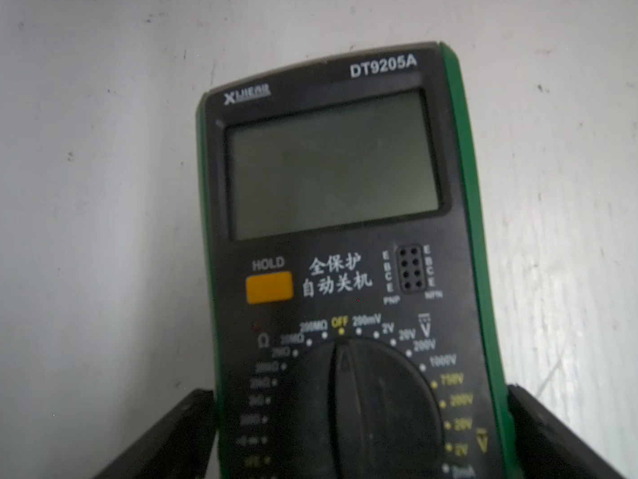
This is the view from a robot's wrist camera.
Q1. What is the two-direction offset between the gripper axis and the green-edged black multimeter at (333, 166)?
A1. 0.3 in to the left / 2.5 in up

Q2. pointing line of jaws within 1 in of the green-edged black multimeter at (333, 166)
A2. no

